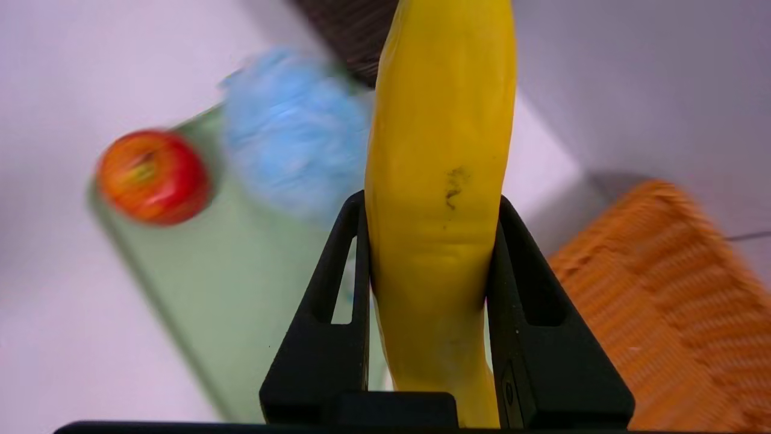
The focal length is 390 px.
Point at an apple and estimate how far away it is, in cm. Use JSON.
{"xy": [153, 178], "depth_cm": 29.8}
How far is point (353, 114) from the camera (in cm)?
29.9
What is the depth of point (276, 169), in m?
0.28
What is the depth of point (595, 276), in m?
0.40
